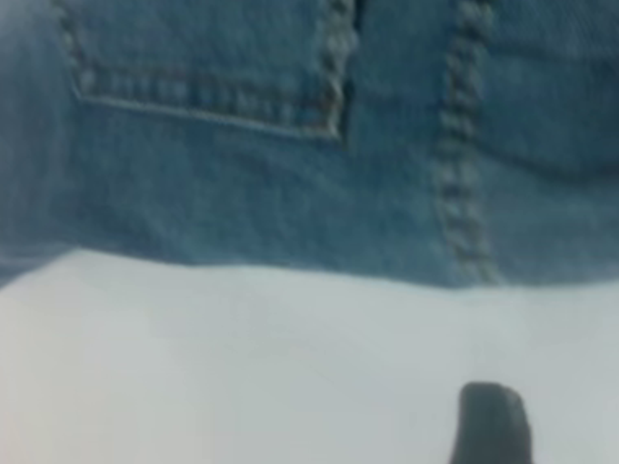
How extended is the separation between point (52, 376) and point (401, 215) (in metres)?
0.236

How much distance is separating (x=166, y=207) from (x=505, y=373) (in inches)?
4.71

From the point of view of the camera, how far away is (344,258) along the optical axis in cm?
27.9

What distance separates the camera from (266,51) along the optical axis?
0.271 meters

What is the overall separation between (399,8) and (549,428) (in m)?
0.115

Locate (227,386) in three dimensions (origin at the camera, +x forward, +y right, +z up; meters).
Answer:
(0.355, -0.029, -0.054)

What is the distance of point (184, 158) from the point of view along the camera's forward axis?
12.05 inches

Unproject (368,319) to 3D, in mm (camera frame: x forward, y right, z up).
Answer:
(293, 18, -26)

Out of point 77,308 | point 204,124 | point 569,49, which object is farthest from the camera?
point 77,308

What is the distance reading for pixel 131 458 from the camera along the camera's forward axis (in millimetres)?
418

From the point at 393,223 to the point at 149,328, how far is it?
14.6 cm

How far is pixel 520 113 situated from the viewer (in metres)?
0.225

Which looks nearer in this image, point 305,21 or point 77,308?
point 305,21

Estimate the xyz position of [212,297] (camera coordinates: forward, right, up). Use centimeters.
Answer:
(34.2, -3.3, -2.2)

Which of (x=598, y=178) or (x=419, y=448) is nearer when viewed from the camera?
(x=598, y=178)

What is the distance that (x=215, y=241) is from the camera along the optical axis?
30.9 centimetres

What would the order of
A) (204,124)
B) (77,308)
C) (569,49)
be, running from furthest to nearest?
(77,308)
(204,124)
(569,49)

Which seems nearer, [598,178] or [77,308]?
[598,178]

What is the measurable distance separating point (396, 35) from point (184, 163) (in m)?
0.092

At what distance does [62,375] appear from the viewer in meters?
0.434

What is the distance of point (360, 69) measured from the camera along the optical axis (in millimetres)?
253

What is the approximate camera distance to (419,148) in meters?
0.246

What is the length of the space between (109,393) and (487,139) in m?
0.234
